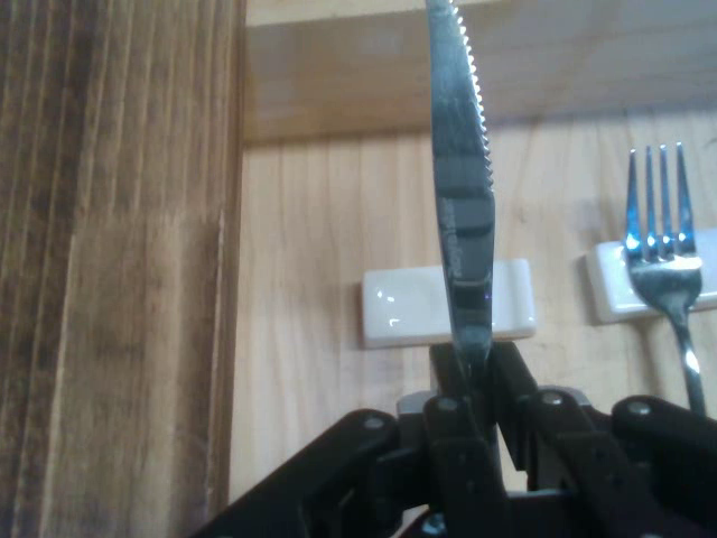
**Question:** Pixel x=207, y=400 is less than 9.5 cm from camera, true?
[a] Yes [b] No
**Answer:** b

**Question:** Of the two, pixel x=154, y=42 and pixel x=347, y=294, which one is farther back?
[a] pixel x=347, y=294 [b] pixel x=154, y=42
**Answer:** a

**Question:** what's the real distance pixel x=207, y=400 to pixel x=291, y=139
[a] 32.9 cm [b] 16.9 cm [c] 8.6 cm [d] 4.4 cm
**Answer:** b

**Question:** From the camera, how far is pixel x=291, y=139?
[a] 14.0 cm [b] 33.0 cm [c] 21.5 cm [d] 9.1 cm
**Answer:** b

**Question:** Distance from pixel x=532, y=355 to pixel x=154, y=42?
[a] 51.2 cm [b] 31.5 cm [c] 83.4 cm [d] 19.3 cm
**Answer:** d

**Question:** Work out whether pixel x=34, y=215 or pixel x=519, y=94 is the more distant one.
[a] pixel x=34, y=215 [b] pixel x=519, y=94
**Answer:** b

**Question:** Can you tell how far pixel x=532, y=355 is from the camera?
[a] 50.9 cm [b] 16.6 cm [c] 29.1 cm [d] 89.0 cm
**Answer:** c

